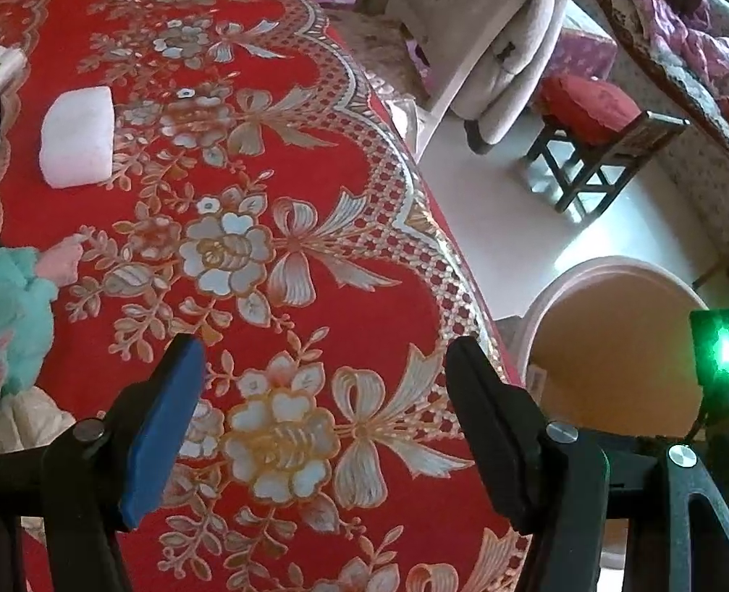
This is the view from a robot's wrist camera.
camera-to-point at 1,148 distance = 208 millimeters
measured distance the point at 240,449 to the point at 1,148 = 244 millimeters
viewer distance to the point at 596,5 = 1834 millimeters
